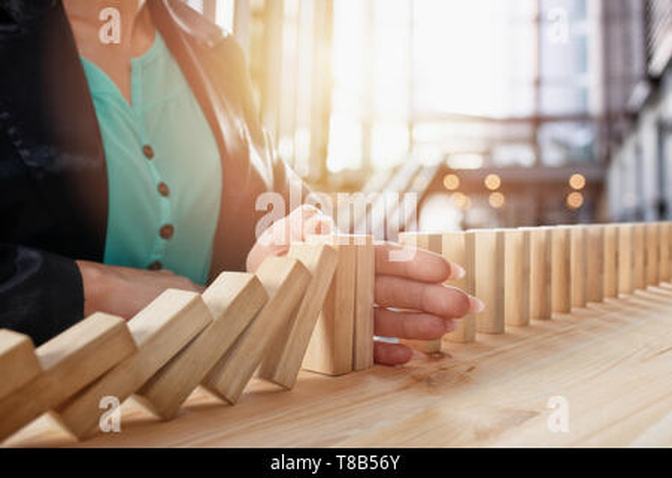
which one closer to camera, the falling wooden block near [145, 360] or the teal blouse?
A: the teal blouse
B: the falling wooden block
B
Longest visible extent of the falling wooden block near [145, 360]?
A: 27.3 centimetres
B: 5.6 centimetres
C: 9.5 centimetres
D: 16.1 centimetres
C
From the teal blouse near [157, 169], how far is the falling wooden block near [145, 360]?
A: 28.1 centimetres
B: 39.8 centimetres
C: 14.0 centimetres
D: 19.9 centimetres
B
